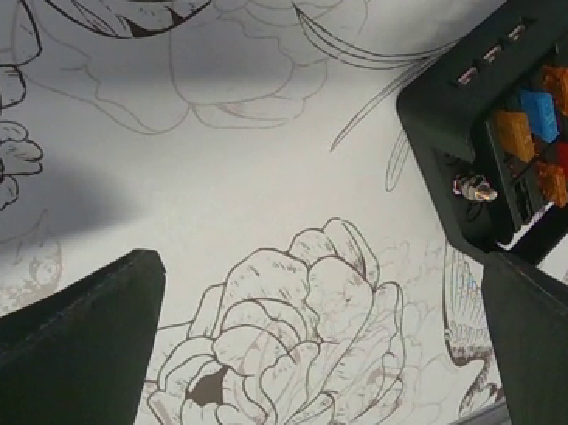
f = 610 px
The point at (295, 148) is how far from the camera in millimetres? It's about 188 mm away.
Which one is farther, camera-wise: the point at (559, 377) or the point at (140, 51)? the point at (140, 51)
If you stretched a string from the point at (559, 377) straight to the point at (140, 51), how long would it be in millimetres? Just about 117 mm.
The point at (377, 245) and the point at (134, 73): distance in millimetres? Approximately 114 mm.
